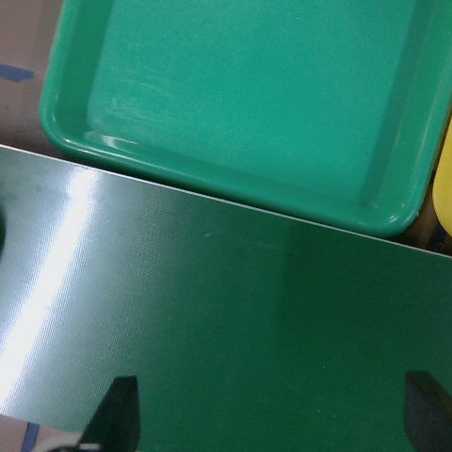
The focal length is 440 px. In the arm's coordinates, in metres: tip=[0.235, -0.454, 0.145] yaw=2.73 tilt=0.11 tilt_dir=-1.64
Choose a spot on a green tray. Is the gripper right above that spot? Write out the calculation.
Green tray: at (294, 107)
Where the gripper would land: (264, 330)
Error right in the picture: about 0.025 m
Error up in the picture: about 0.136 m
Picture right, in the arm's axes = (cos(yaw), sin(yaw)) = (cos(2.73), sin(2.73)) = (-0.916, 0.400)
Picture up, in the arm's axes = (-sin(yaw), cos(yaw)) = (-0.400, -0.916)
Move = error right * picture right + error up * picture up = 0.025 * (-0.916, 0.400) + 0.136 * (-0.400, -0.916) = (-0.077, -0.115) m
Goal = tip + move = (0.235, -0.454) + (-0.077, -0.115) = (0.158, -0.569) m
Distance to move = sqrt((-0.077)^2 + (-0.115)^2) = 0.138 m
Lined up (within 0.02 m)? 0.138 >= 0.02, so no
